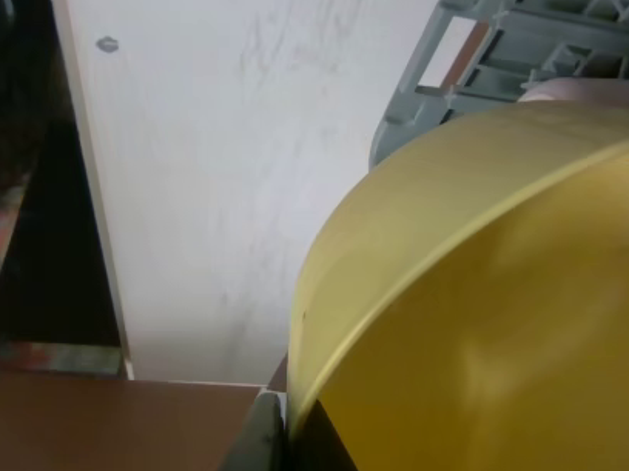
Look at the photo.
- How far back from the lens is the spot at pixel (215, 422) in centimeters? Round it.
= 128
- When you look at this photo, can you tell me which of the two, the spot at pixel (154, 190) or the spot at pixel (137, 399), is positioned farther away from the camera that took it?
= spot at pixel (137, 399)
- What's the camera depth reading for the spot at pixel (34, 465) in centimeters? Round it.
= 111
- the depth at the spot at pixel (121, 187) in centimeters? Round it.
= 64
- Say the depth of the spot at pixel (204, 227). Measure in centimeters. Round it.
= 73
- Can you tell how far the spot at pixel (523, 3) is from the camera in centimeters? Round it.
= 30
